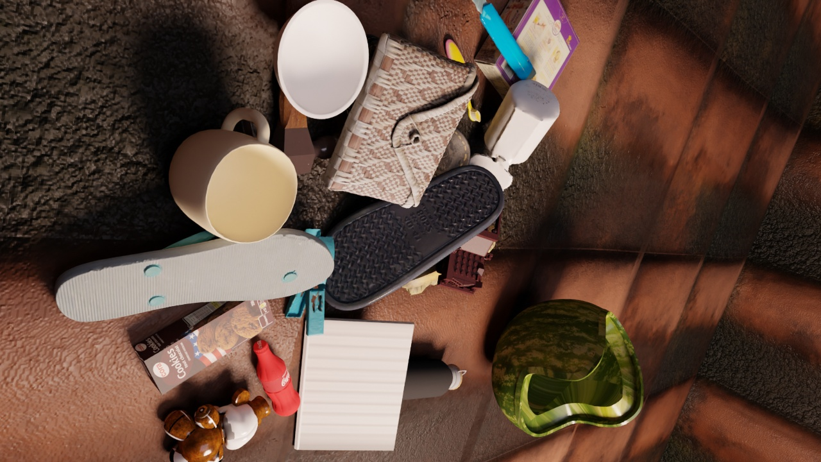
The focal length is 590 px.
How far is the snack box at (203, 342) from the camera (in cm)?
64.7
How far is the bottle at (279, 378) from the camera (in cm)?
73.5
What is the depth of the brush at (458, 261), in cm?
88.0
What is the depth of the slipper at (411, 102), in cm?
72.5
